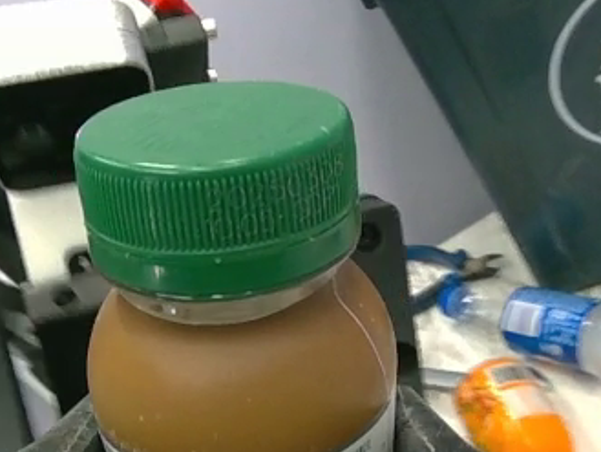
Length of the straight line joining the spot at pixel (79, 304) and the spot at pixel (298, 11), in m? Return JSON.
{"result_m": 0.586}
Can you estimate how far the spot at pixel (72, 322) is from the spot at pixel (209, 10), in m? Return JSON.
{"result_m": 0.573}
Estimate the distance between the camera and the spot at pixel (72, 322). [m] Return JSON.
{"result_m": 0.178}
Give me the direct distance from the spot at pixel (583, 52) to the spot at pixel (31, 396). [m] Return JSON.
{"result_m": 0.441}
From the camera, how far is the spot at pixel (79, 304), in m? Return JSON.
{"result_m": 0.179}
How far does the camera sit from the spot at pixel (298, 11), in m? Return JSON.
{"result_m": 0.718}
